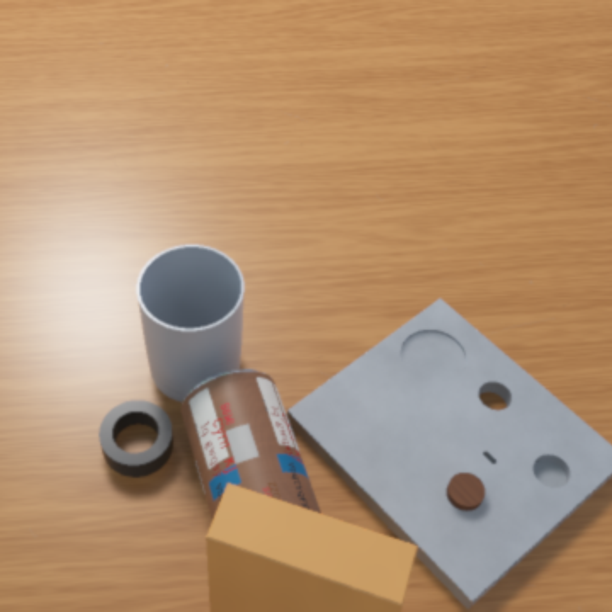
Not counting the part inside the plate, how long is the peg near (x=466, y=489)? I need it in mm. 8 millimeters
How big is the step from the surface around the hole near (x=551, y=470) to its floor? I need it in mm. 9 millimeters
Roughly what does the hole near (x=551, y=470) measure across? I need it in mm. 24 millimeters
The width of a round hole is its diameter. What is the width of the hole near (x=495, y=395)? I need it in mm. 23 millimeters
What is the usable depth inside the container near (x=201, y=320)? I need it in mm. 93 millimeters
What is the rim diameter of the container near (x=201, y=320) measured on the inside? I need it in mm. 67 millimeters
